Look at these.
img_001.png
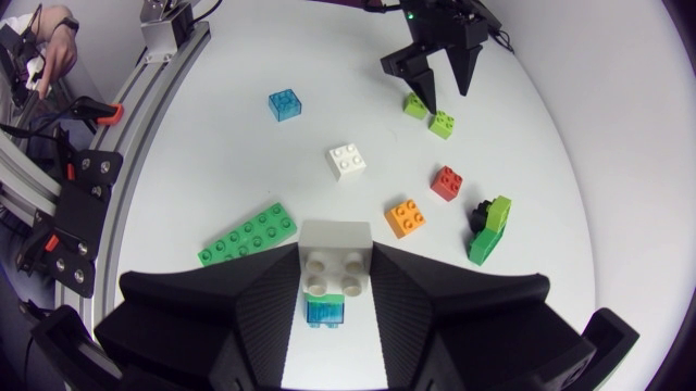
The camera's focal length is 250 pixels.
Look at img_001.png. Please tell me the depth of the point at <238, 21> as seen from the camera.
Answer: approx. 38.0 cm
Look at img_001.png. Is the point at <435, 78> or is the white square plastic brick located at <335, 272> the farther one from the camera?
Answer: the point at <435, 78>
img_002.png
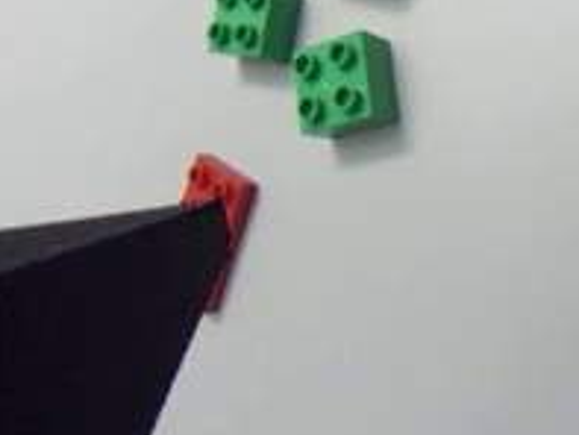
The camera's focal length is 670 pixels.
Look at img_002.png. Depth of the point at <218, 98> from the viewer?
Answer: approx. 29.7 cm
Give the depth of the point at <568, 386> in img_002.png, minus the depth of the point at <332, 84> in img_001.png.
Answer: -14.2 cm
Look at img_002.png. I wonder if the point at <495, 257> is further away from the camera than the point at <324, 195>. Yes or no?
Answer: no
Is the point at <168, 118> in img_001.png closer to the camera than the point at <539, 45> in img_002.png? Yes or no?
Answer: no
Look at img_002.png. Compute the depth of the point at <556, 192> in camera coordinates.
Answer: approx. 19.9 cm
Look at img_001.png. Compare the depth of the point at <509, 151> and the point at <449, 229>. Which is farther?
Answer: the point at <509, 151>
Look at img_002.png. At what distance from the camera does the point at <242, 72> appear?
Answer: approx. 28.7 cm
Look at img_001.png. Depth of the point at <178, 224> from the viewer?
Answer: approx. 21.6 cm
